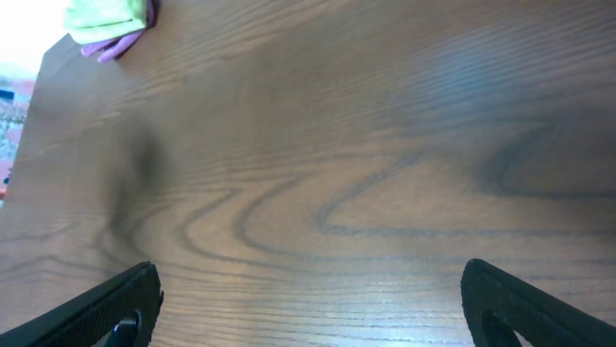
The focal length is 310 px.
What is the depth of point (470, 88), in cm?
23.6
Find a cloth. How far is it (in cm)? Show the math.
Pixel: (99, 19)
Edge pixels: (64, 22), (145, 22)
Span in the image = 145 - 64 = 81 px
Physical span ~ 13.1 cm
Depth = focal length * physical span / span in the image = 310 * 13.1 / 81 = 50.1 cm
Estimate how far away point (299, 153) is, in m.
0.308
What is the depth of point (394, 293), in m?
0.231
